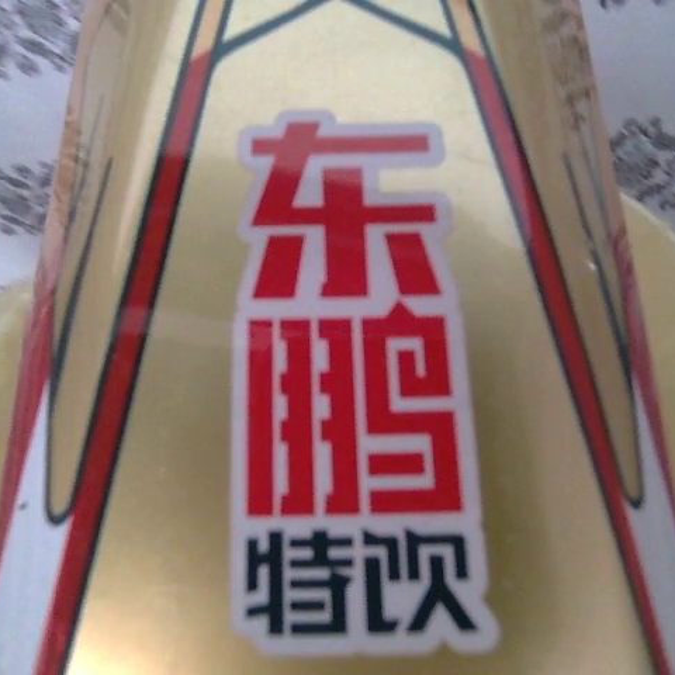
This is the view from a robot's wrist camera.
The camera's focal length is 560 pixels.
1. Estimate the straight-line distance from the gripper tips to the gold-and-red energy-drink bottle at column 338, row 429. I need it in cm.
4.7 cm
